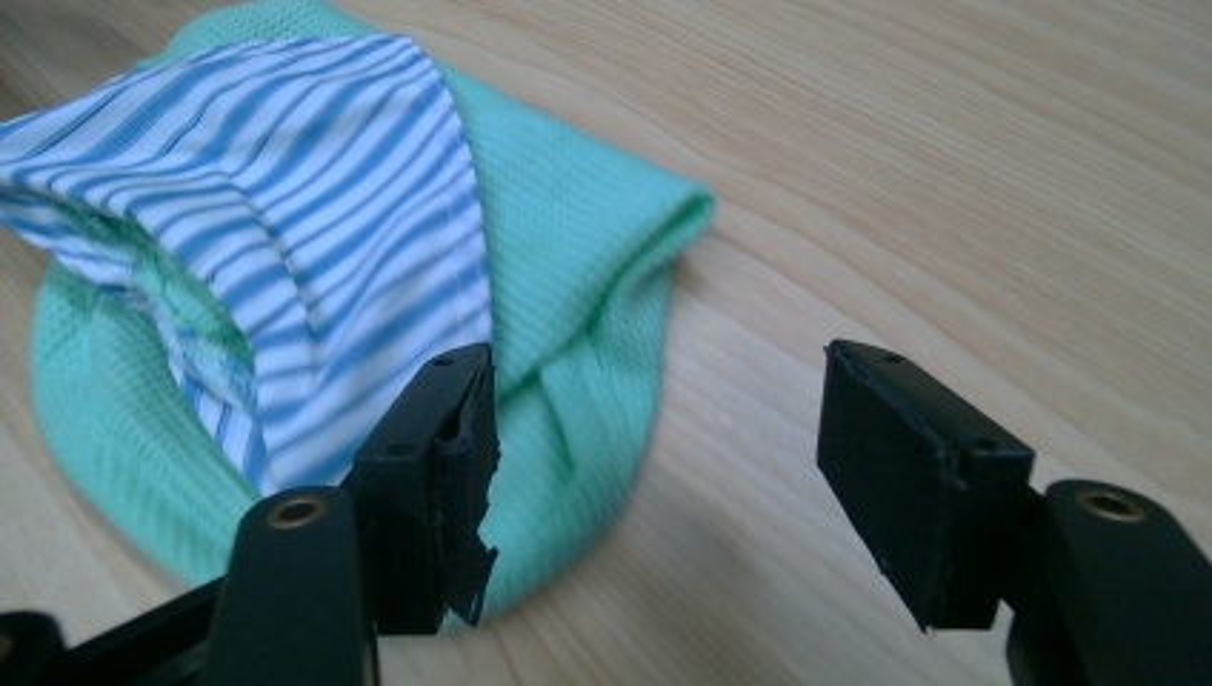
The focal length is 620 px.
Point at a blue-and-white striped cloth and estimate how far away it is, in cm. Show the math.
Location: (264, 161)
Edge pixels: (152, 319), (427, 60)
Size in pixels = sqrt((427 - 152)^2 + (319 - 60)^2) = 378 px
True size: about 9.5 cm
Depth = focal length * true size / size in pixels = 620 * 9.5 / 378 = 15.6 cm
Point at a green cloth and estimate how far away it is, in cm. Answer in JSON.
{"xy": [595, 218], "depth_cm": 15.2}
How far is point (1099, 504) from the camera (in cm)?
6.5
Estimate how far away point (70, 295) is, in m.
0.152
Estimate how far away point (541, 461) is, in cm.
13.2
